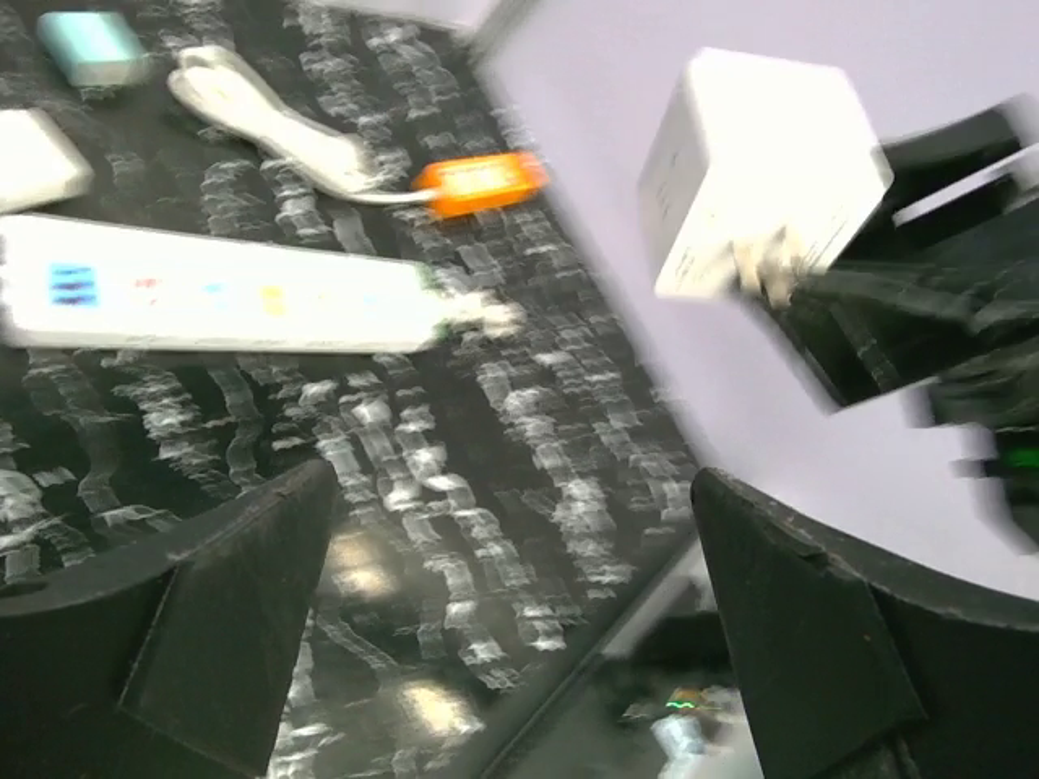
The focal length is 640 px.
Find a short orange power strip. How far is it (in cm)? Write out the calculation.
Location: (471, 185)
Edges: (477, 158), (485, 208)
Apparent span = √((485 − 477)² + (208 − 158)²) = 51 px
Real span ≈ 5.6 cm
Depth = focal length × real span ÷ apparent span = 640 × 5.6 ÷ 51 = 70.3 cm
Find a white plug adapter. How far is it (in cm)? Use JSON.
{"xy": [767, 153], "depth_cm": 19.4}
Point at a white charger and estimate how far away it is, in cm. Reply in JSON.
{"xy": [44, 169], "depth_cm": 40.7}
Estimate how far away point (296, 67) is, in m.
0.636
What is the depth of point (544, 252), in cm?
78.6
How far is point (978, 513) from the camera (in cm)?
71.0
